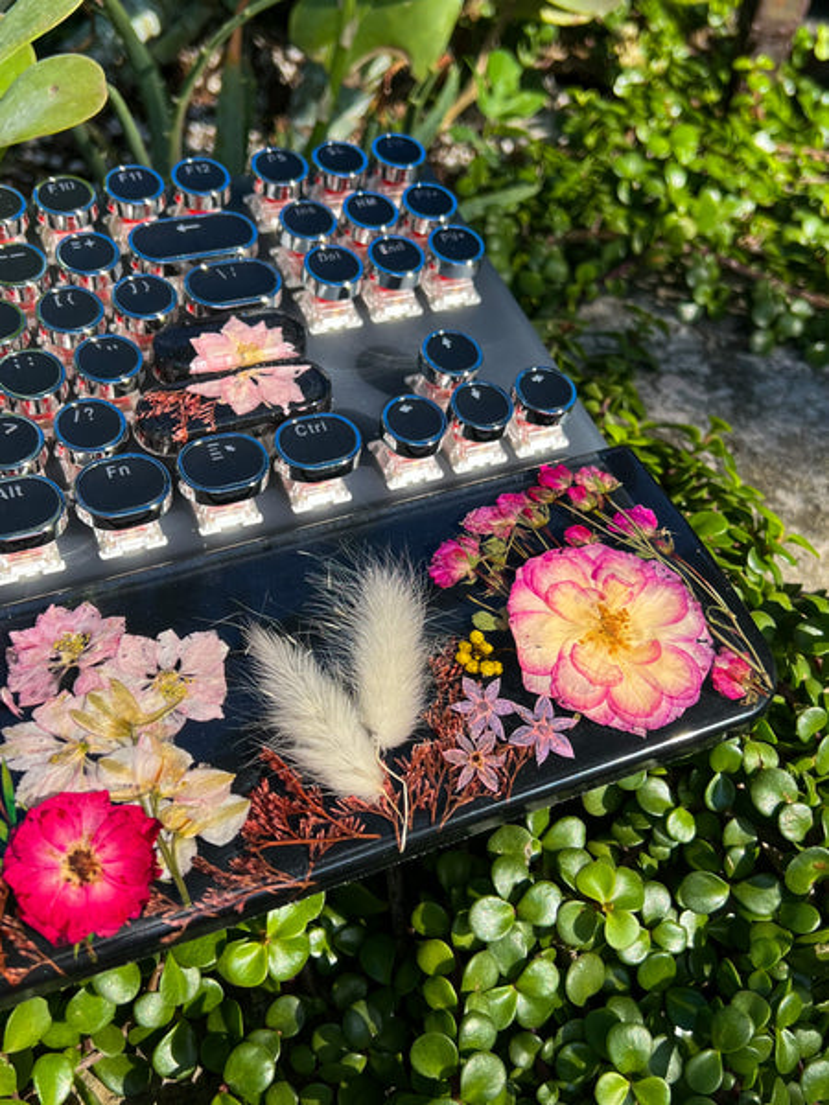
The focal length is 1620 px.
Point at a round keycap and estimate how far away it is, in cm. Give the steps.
Pixel: (122, 492)
Edge pixels: (76, 501), (170, 481)
Size in the image = sqrt((170 - 76)^2 + (501 - 481)^2) = 96 px
True size ≈ 2.2 cm
Depth = focal length * true size / size in the image = 1620 * 2.2 / 96 = 37.1 cm
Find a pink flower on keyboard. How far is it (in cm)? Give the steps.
Pixel: (255, 387)
Edge pixels: (186, 389), (297, 383)
Size in the image = sqrt((297 - 186)^2 + (389 - 383)^2) = 111 px
True size ≈ 2.8 cm
Depth = focal length * true size / size in the image = 1620 * 2.8 / 111 = 40.9 cm
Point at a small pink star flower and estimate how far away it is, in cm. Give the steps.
Pixel: (544, 730)
Edge pixels: (516, 704), (572, 757)
Size in the image = sqrt((572 - 516)^2 + (757 - 704)^2) = 77 px
True size ≈ 1.7 cm
Depth = focal length * true size / size in the image = 1620 * 1.7 / 77 = 35.8 cm
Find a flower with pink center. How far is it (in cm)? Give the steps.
Pixel: (608, 636)
Edge pixels: (516, 579), (699, 691)
Size in the image = sqrt((699 - 516)^2 + (691 - 579)^2) = 215 px
True size ≈ 5.0 cm
Depth = focal length * true size / size in the image = 1620 * 5.0 / 215 = 37.7 cm
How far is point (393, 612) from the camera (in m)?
0.375
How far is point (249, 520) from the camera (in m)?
0.388
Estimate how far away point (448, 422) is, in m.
0.406
